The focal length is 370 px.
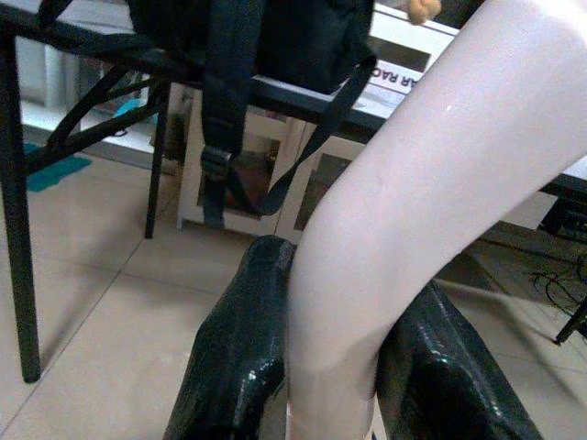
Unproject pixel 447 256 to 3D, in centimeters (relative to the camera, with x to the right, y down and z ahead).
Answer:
(2.7, 0.6, 6.2)

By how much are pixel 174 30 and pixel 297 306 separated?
0.342 meters

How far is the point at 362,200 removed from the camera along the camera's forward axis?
6.1 cm

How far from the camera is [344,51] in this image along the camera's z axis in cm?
42.4

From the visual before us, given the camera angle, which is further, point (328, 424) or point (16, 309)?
point (16, 309)

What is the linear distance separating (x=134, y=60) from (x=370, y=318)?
440mm

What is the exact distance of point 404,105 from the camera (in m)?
0.062

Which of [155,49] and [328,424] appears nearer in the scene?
[328,424]

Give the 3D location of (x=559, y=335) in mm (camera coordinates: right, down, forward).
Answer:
(940, 405, 1243)

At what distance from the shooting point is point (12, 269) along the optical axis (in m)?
0.616

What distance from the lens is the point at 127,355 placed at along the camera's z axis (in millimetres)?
820

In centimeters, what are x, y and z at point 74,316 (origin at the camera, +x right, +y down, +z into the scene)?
(-51.2, 23.5, 86.8)

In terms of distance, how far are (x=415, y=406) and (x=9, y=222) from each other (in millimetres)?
685

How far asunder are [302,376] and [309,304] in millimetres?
17

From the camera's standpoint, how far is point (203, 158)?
376mm

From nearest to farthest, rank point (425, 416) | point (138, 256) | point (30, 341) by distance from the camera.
point (425, 416), point (30, 341), point (138, 256)

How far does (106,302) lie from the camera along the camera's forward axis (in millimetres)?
921

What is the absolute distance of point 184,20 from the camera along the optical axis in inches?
13.23

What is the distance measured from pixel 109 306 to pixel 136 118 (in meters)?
0.472

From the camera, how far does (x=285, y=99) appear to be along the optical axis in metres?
0.417

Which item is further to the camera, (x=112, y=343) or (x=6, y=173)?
(x=112, y=343)

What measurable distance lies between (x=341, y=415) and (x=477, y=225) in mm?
48

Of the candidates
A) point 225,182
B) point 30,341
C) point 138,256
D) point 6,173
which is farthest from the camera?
point 138,256
